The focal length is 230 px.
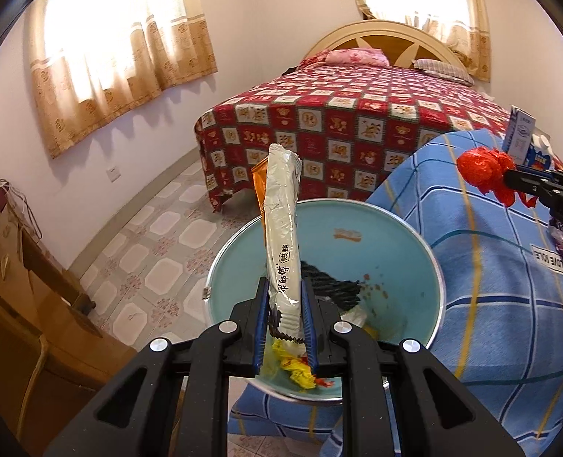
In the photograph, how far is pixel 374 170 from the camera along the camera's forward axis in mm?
708

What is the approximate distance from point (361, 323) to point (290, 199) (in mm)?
246

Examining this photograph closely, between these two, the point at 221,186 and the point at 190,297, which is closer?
the point at 190,297

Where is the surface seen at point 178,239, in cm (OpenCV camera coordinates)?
(-57.1, 6.0, 116.1)

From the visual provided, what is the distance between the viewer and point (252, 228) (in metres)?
0.26

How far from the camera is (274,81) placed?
109.1 cm

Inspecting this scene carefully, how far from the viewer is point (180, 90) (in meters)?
1.47

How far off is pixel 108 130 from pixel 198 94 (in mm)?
915

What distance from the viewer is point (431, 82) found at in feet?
3.42

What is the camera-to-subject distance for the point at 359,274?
0.32 m

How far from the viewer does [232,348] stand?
0.230 feet

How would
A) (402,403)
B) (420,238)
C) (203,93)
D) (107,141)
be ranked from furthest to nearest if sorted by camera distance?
(203,93)
(107,141)
(420,238)
(402,403)

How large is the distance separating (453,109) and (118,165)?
1820mm

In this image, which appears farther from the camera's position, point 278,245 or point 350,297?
point 350,297

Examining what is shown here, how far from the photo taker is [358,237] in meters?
0.28

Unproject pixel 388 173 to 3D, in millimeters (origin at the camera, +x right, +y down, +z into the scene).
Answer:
(362, -188, 689)

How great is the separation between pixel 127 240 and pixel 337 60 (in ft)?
7.31

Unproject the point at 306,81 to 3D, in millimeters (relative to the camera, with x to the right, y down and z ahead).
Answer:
(128, -762, 993)

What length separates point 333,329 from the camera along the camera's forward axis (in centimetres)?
7.4

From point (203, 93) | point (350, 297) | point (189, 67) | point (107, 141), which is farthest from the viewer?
point (203, 93)

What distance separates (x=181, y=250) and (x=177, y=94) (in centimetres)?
130.1

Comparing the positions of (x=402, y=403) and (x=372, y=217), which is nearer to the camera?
(x=402, y=403)

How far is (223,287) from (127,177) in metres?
1.54
